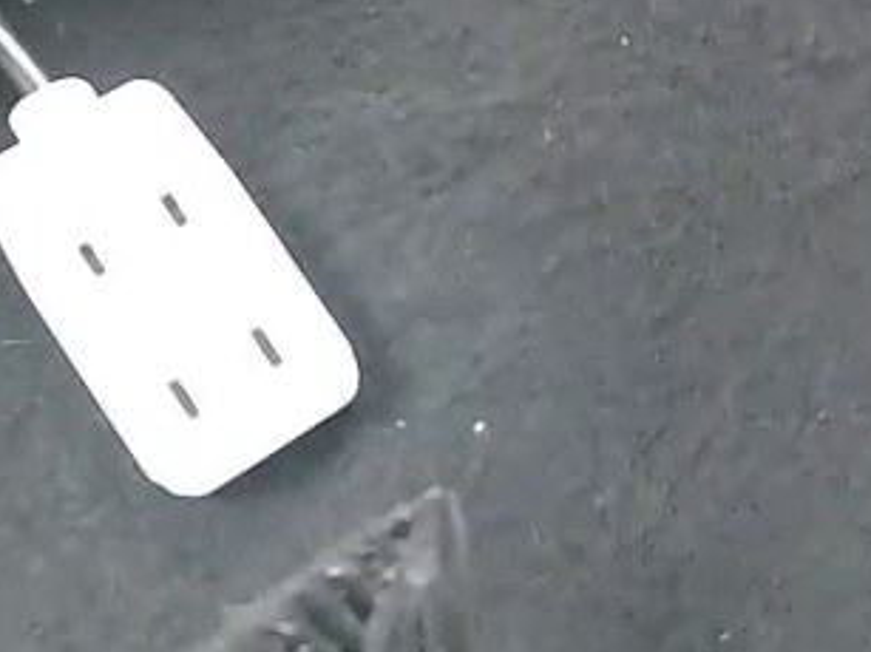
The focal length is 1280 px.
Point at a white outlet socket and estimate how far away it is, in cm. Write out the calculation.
Position in the image: (168, 282)
Endpoints: (37, 93), (275, 449)
Apparent size = √((275 - 37)² + (449 - 93)²) = 428 px
Actual size ≈ 5.8 cm
Depth = focal length · actual size / apparent size = 1280 · 5.8 / 428 = 17.3 cm
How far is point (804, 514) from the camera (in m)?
0.197
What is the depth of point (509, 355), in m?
0.191
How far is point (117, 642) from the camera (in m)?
0.175
